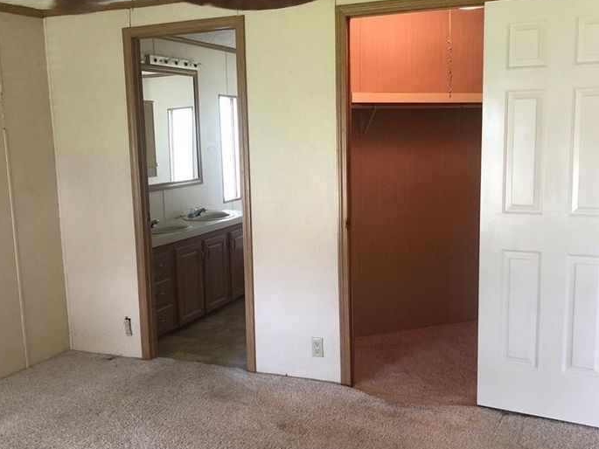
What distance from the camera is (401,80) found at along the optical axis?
4.37 m

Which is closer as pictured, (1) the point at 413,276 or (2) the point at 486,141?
(2) the point at 486,141

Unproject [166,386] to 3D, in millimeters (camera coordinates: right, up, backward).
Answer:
(-786, -959, -3727)

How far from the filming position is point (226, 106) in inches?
243

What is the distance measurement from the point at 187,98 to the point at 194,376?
264 cm

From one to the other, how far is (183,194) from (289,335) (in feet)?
7.29

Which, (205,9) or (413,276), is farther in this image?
(413,276)

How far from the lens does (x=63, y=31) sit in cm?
410

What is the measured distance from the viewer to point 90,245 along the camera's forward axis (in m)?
4.25

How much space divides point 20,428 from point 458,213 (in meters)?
3.31

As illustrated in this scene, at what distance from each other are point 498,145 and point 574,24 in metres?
0.62

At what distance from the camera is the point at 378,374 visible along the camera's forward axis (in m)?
3.90

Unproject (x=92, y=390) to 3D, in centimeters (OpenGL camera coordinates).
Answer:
(-121, -97, -367)

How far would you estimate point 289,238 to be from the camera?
3.73 metres

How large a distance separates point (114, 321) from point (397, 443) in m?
2.16

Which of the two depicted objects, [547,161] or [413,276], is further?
[413,276]

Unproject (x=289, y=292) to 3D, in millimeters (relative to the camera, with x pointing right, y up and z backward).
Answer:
(-58, -402, -3770)

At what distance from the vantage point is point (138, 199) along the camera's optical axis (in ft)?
13.3

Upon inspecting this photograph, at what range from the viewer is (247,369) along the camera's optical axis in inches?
155

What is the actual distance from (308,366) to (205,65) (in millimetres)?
3120

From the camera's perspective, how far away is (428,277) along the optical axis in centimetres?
483

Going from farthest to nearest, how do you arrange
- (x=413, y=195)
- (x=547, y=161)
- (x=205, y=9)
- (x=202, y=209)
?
1. (x=202, y=209)
2. (x=413, y=195)
3. (x=205, y=9)
4. (x=547, y=161)

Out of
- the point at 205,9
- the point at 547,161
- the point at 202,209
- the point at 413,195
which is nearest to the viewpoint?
the point at 547,161
